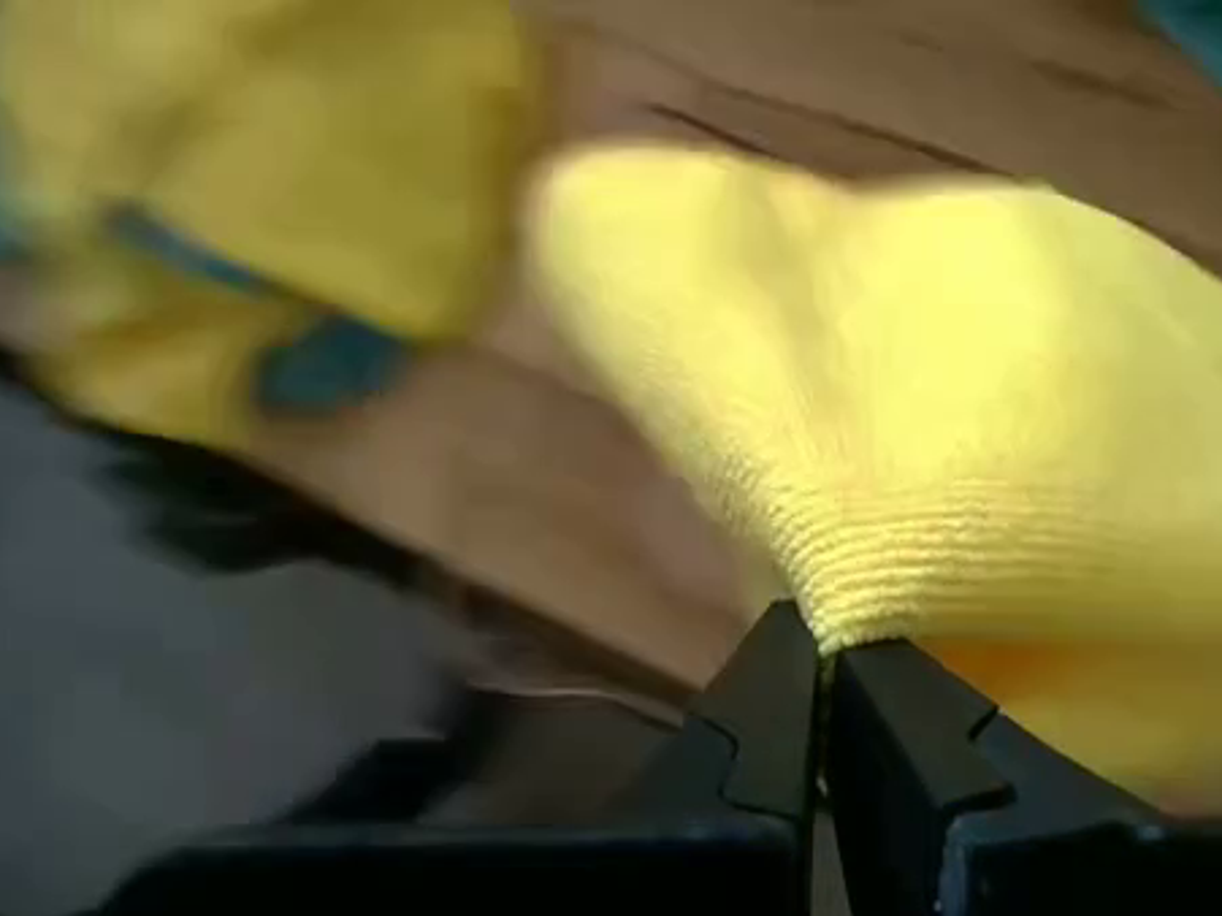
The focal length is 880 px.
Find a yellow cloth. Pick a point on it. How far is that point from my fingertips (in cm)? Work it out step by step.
Where the fingertips would meet: pixel (823, 639), depth: about 10.9 cm
Yellow cloth: pixel (302, 131), depth: about 30.6 cm
Ahead = object depth - fingertip depth = 30.6 - 10.9 = 19.7 cm
Right of the fingertips: about -16.4 cm
Down from the fingertips: about -14.5 cm
Straight-line distance = sqrt(ahead^2 + right^2 + down^2) = sqrt(19.7^2 + (-16.4)^2 + (-14.5)^2) = 29.4 cm
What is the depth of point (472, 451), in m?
0.358
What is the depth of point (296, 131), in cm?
30.5
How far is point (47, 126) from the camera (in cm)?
29.3
